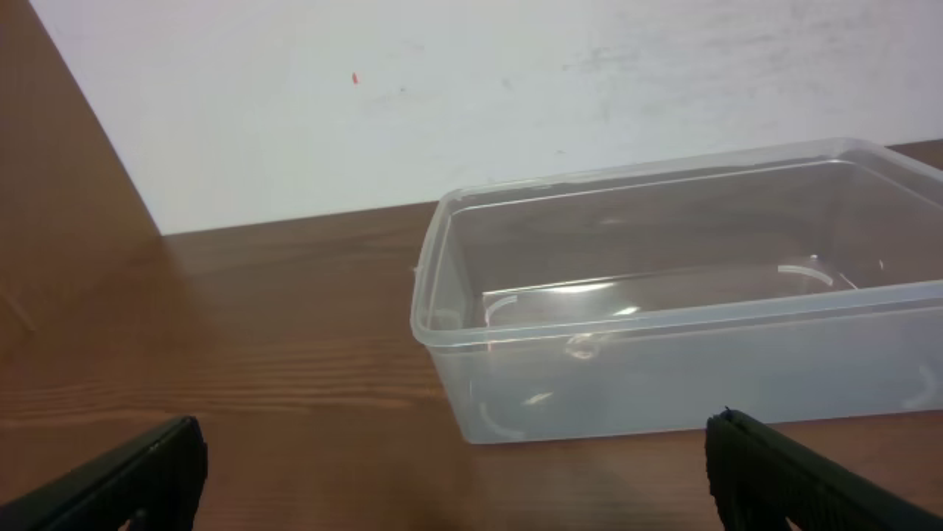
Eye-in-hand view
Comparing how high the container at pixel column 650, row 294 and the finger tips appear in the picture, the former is higher.
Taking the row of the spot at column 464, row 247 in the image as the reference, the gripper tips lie below it.
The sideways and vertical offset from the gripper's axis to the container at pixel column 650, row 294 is 14cm right and 12cm down.
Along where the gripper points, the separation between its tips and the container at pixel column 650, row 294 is 27cm.
